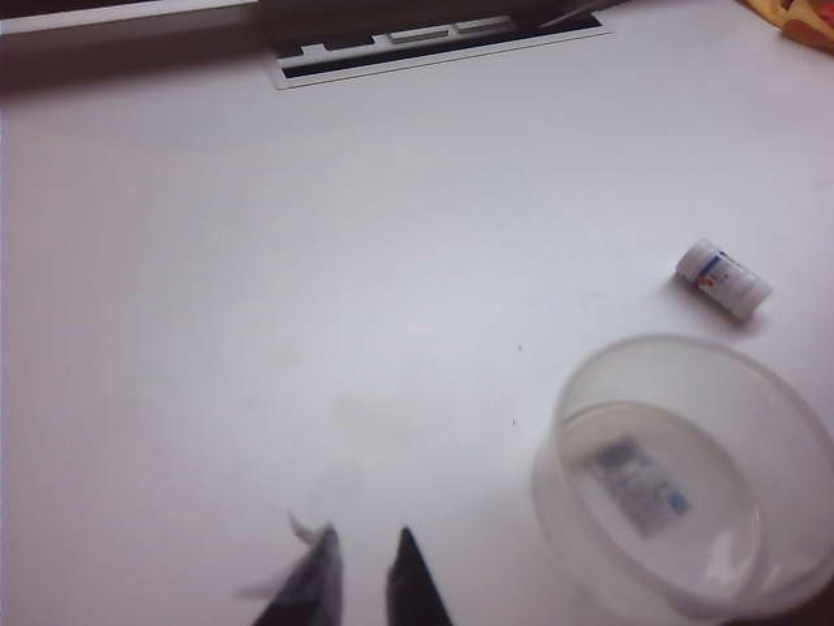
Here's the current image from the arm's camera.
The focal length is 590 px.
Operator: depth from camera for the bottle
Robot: 0.457 meters.
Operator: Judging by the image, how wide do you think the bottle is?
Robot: 0.032 meters.
